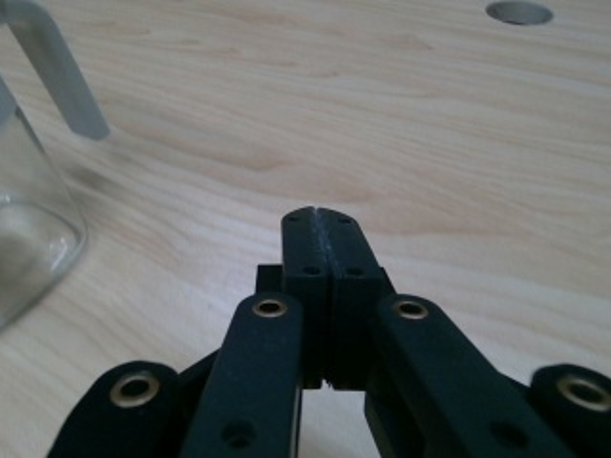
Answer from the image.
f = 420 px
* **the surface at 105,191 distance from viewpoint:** 0.210 meters.
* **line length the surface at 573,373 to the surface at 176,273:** 0.148 meters.
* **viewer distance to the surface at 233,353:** 0.061 meters.
